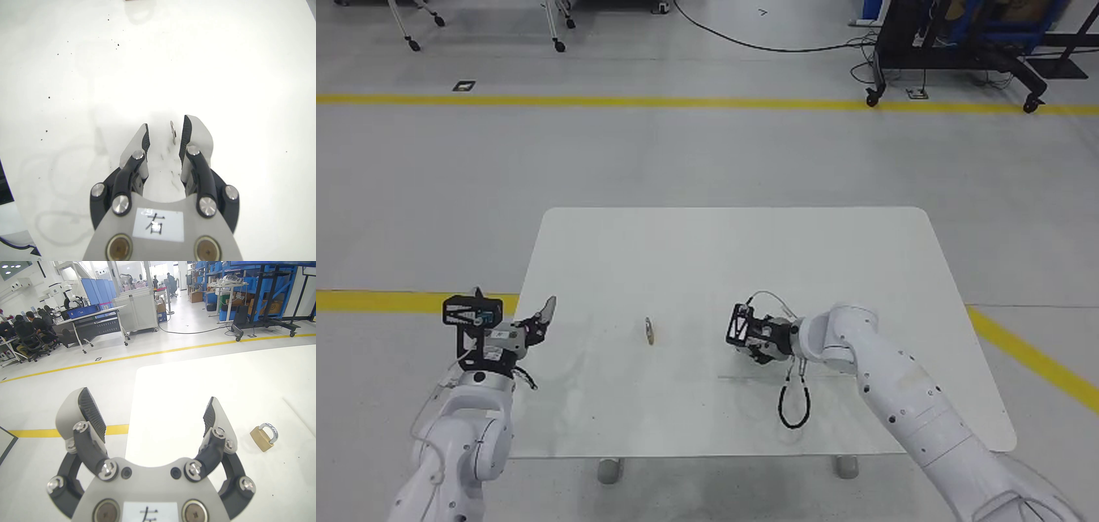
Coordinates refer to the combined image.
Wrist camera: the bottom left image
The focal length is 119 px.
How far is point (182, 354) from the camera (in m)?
1.992
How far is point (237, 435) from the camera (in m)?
0.264
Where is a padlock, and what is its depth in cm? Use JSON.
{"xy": [264, 437], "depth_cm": 22.3}
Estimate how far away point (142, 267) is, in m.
2.412
